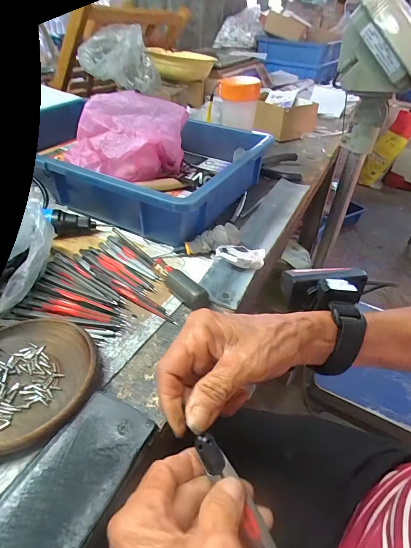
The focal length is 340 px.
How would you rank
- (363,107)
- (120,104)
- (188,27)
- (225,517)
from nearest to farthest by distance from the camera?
(225,517) → (120,104) → (363,107) → (188,27)

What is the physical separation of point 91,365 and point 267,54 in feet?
4.414

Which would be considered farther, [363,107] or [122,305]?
[363,107]

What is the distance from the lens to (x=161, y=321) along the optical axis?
1.100ft

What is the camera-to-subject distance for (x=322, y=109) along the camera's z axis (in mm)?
1002

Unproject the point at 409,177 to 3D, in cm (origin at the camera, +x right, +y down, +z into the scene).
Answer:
(124.4, -59.0, 205.3)

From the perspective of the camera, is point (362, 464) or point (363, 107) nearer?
point (362, 464)

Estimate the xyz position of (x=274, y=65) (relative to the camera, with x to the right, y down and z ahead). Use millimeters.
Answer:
(269, -810, 1305)

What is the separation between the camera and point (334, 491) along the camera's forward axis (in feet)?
1.016

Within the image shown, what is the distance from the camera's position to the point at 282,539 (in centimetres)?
28.1

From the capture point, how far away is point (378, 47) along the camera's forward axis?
19.89 inches

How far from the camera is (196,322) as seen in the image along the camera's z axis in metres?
0.228

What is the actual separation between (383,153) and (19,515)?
2287mm

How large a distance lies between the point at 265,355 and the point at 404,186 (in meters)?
2.322

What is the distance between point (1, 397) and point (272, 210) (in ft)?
1.342

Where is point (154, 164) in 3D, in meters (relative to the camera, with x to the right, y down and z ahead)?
(-0.082, -0.175, 0.539)

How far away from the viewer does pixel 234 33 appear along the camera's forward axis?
132.3 cm

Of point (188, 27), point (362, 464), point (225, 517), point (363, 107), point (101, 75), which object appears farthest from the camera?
point (188, 27)

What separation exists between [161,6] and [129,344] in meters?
1.373

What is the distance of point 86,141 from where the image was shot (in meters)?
0.508

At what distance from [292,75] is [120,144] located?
1.121 meters

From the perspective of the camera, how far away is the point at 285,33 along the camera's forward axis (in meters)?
1.392

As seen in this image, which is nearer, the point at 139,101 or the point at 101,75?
the point at 139,101
